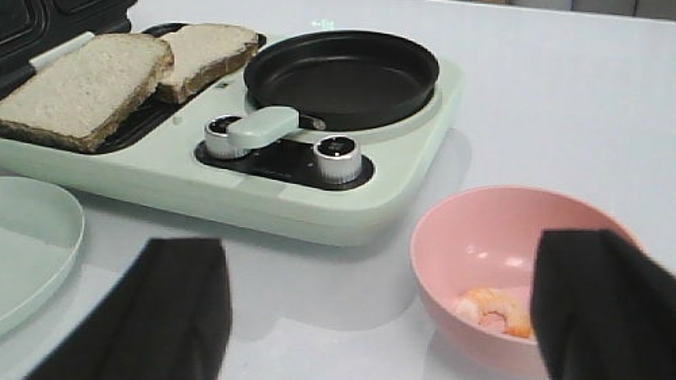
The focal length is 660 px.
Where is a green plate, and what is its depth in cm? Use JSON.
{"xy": [10, 231], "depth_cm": 48.7}
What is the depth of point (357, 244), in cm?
43.6
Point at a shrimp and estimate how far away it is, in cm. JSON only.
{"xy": [481, 302], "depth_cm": 40.1}
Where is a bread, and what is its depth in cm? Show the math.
Location: (79, 99)
Edge pixels: (27, 140), (161, 41)
Size in pixels = sqrt((161 - 27)**2 + (140 - 41)**2) = 167 px
Real size ~ 13.3 cm
Distance = focal length * real size / size in pixels = 660 * 13.3 / 167 = 52.6 cm
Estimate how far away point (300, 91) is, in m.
0.572
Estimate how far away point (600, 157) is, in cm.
57.8
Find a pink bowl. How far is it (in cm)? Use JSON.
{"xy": [475, 238], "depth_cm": 42.7}
